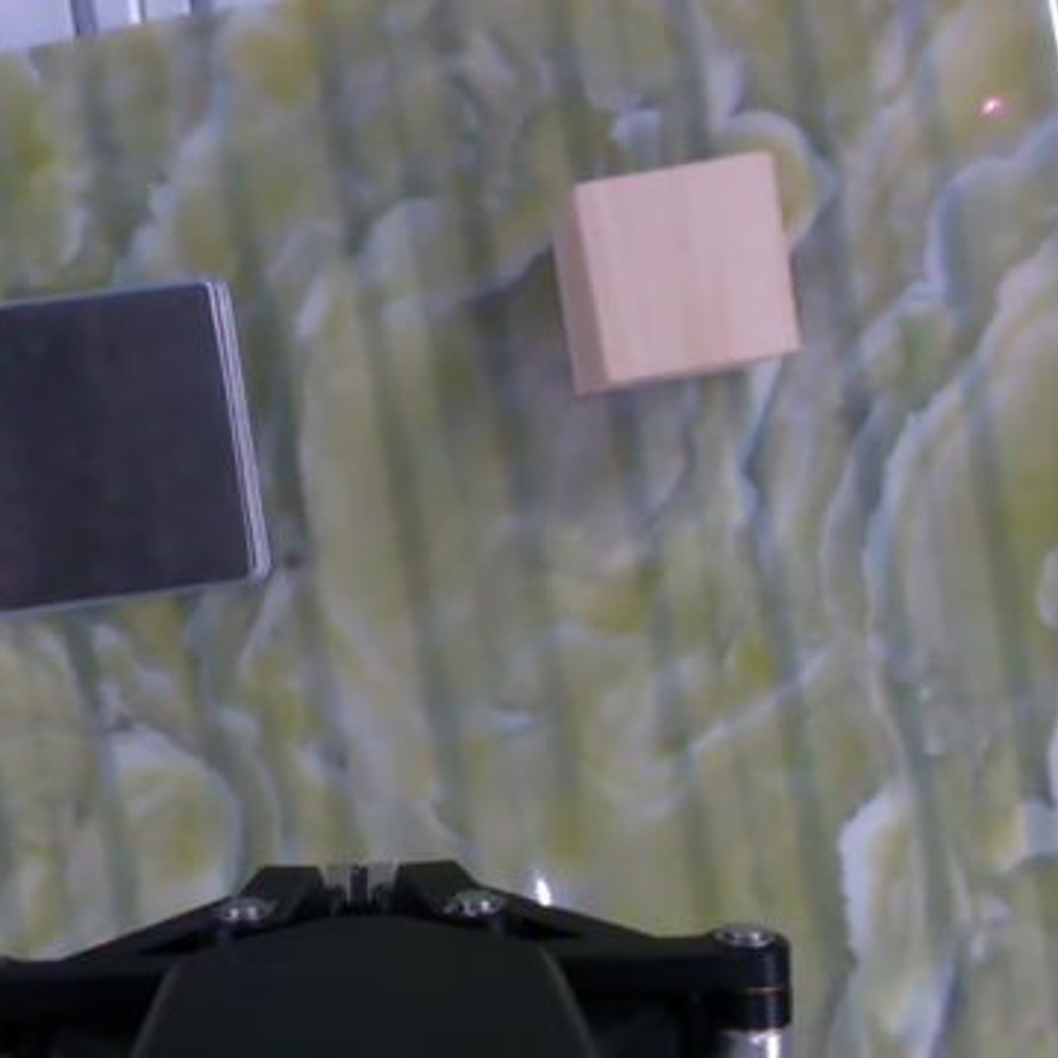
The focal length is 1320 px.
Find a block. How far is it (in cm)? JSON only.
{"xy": [668, 233], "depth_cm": 40.0}
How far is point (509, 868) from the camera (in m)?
0.47
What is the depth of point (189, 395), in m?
0.45
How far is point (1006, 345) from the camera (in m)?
0.46
